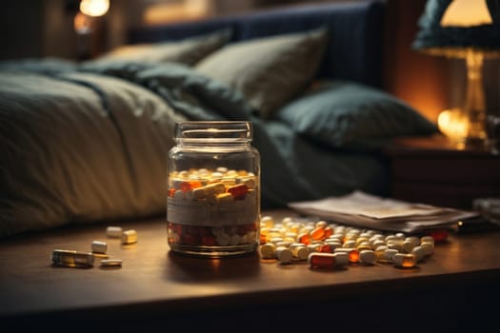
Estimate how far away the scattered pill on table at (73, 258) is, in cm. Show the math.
Edges: (51, 257), (94, 260)
Actual size ≈ 2.6 cm
Apparent size = √((94 - 51)² + (260 - 257)²) = 43 px
Focal length ≈ 1080 px
Depth = focal length · actual size / apparent size = 1080 · 2.6 / 43 = 65.3 cm
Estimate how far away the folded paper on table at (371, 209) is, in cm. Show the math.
Edges: (288, 204), (477, 214)
Actual size ≈ 13.7 cm
Apparent size = √((477 - 288)² + (214 - 204)²) = 189 px
Depth = focal length · actual size / apparent size = 1080 · 13.7 / 189 = 78.3 cm
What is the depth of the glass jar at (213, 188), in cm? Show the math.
Edges: (213, 121), (213, 256)
Actual size ≈ 8.6 cm
Apparent size = 256 - 121 = 135 px
Depth = focal length · actual size / apparent size = 1080 · 8.6 / 135 = 68.8 cm
